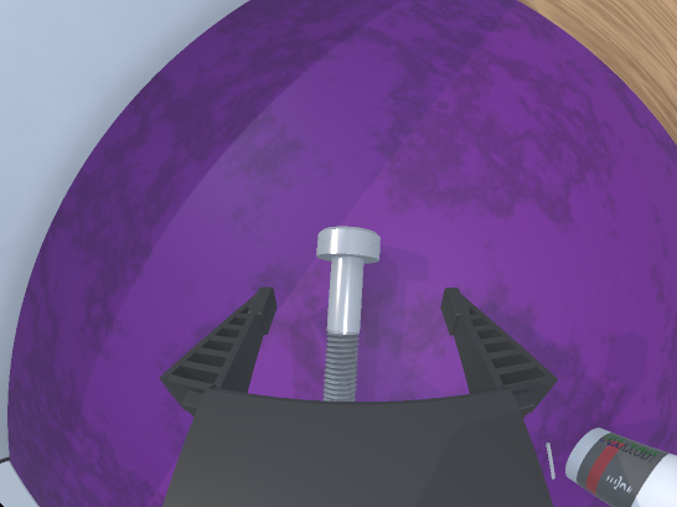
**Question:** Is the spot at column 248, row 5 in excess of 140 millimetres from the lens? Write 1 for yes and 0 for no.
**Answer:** 1

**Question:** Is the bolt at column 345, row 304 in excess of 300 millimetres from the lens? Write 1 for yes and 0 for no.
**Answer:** 0

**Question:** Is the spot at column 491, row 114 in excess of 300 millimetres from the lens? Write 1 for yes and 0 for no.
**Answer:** 0

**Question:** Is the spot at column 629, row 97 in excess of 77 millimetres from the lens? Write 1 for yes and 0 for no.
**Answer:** 1

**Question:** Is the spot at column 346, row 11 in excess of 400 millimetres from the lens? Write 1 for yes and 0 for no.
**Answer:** 0

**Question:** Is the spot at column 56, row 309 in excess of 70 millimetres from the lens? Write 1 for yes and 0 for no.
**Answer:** 1

